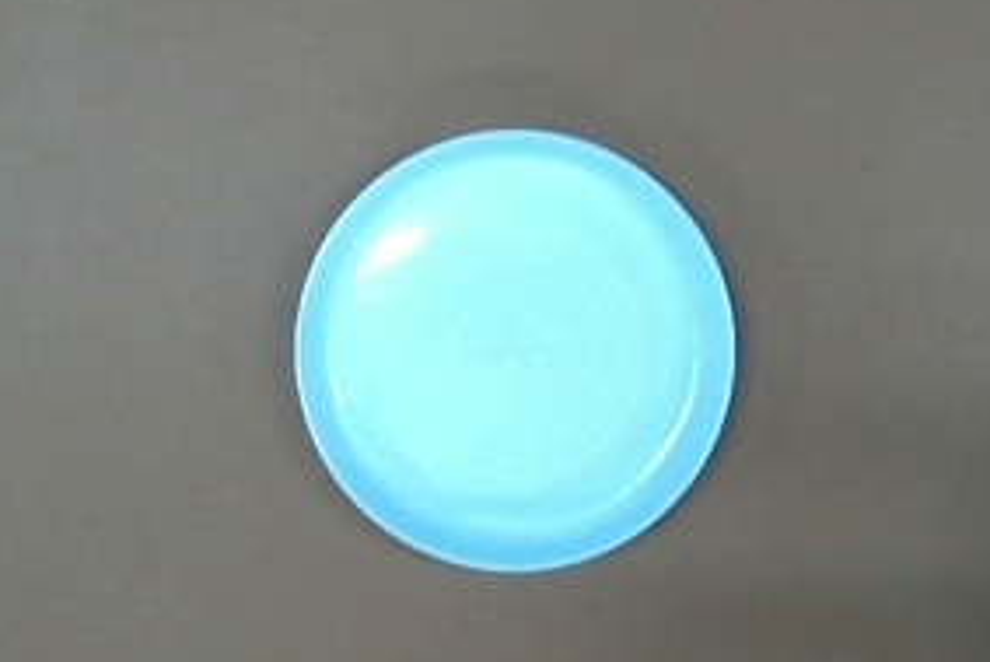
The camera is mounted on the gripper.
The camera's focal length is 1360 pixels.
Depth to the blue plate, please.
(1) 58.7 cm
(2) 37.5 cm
(1) 58.7 cm
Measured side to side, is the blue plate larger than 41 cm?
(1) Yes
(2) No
(2) No
